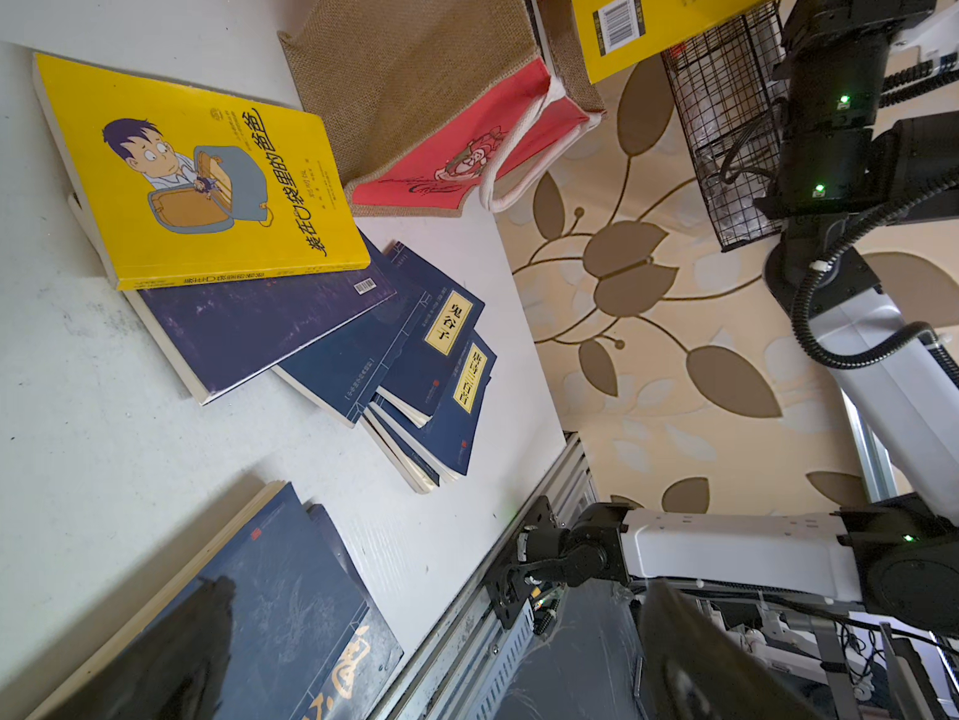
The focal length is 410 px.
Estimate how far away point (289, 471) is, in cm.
34.0
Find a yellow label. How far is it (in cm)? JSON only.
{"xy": [445, 330], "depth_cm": 46.5}
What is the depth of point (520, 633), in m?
0.52
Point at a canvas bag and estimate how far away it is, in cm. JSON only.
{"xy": [436, 96], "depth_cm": 37.2}
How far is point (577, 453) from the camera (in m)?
0.79
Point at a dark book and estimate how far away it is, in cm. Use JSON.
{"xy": [338, 369], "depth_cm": 36.3}
